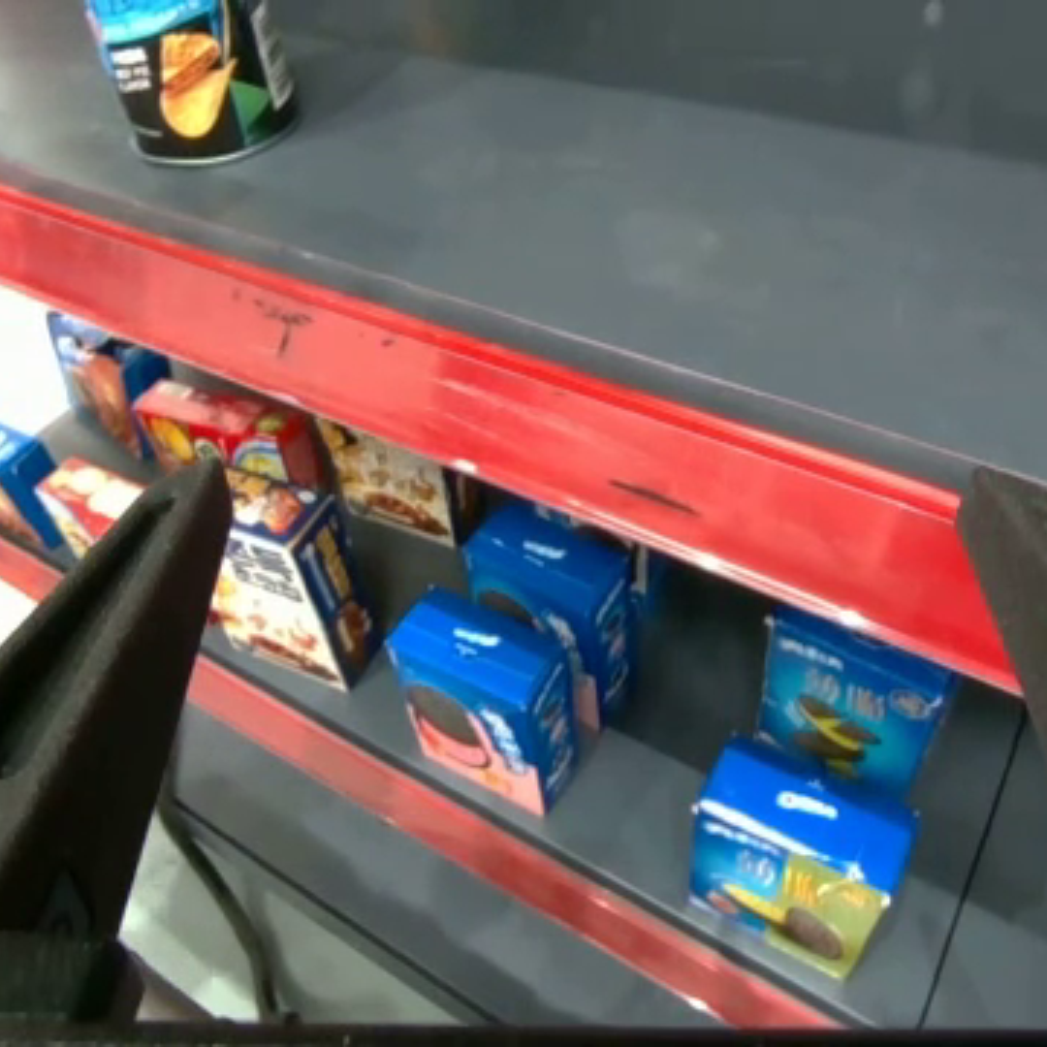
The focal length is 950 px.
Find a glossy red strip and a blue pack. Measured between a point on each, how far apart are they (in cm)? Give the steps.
Glossy red strip: pixel (417, 809), depth ≈ 62.8 cm
Blue pack: pixel (801, 839), depth ≈ 44.6 cm
Offset across the image ≈ 20.7 cm
Depth offset = 62.8 − 44.6 = 18.2 cm
Total distance = √(offset across the image² + depth offset²) = √(20.7² + 18.2²) = 27.6 cm
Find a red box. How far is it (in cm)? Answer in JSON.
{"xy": [257, 431], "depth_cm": 70.0}
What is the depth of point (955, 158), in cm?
31.4
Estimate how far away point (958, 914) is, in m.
0.531
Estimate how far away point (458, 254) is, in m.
0.301
